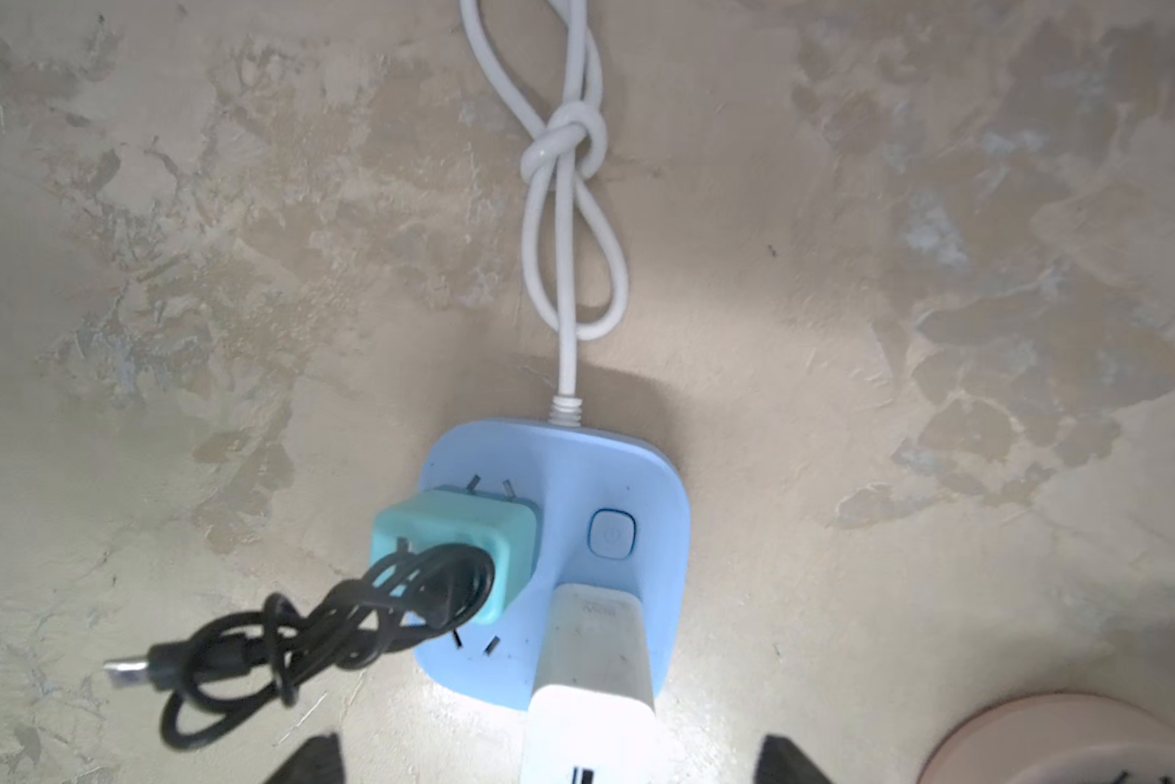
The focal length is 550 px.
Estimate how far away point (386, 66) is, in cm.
21.0
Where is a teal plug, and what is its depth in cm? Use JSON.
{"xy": [413, 523], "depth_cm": 15.2}
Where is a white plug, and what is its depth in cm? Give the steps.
Location: (592, 703)
Endpoints: (526, 729), (652, 746)
Size in pixels = √((652 - 526)² + (746 - 729)²) = 127 px
True size ≈ 3.1 cm
Distance = focal length × true size / size in pixels = 550 × 3.1 / 127 = 13.4 cm
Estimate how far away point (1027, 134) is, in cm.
17.9
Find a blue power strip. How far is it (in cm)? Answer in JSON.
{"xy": [602, 489], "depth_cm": 18.6}
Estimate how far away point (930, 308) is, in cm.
19.0
